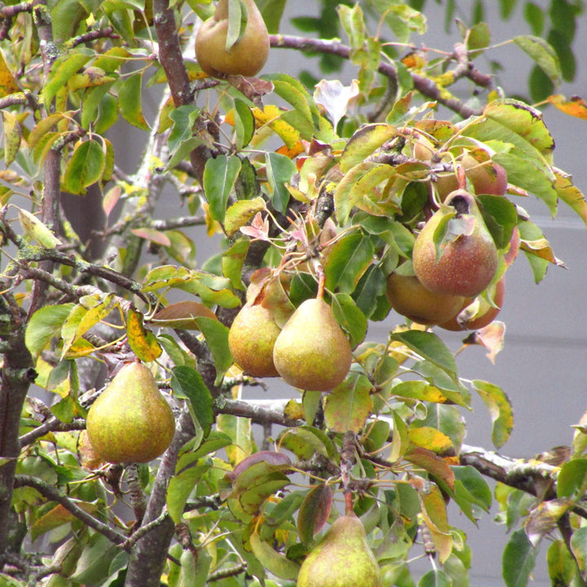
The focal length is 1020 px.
From this photo, how wide is the yellow pear located at (x=130, y=418)? No need to be exact.
About 7 centimetres.
From this photo, how wide is the green leaf located at (x=514, y=128)? No need to be exact.
About 3 centimetres.
From this photo, how wide is the ripe pear located at (x=456, y=249)? No need to be exact.
About 6 centimetres.
Please tell me the depth of the yellow pear located at (x=130, y=418) as seen from the camera. No need to be exact.
I'd say 81 centimetres.
